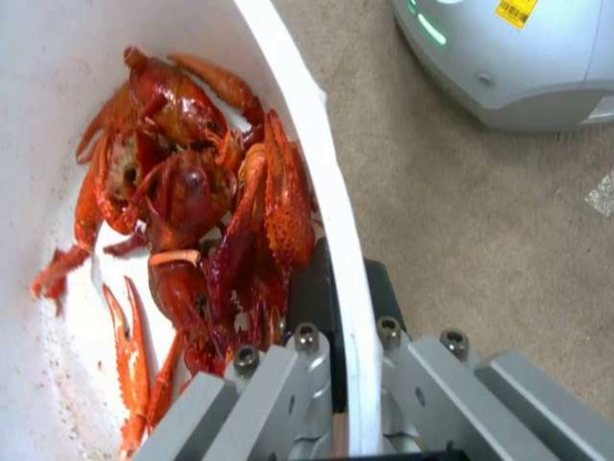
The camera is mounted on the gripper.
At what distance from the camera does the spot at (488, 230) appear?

Roughly 24.3 inches from the viewpoint.

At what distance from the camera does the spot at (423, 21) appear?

Roughly 19.9 inches from the viewpoint.

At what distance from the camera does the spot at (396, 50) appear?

Roughly 27.0 inches from the viewpoint.

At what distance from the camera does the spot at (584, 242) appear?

Roughly 22.2 inches from the viewpoint.

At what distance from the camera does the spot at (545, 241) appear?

Roughly 23.0 inches from the viewpoint.

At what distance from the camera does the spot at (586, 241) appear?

Roughly 22.1 inches from the viewpoint.

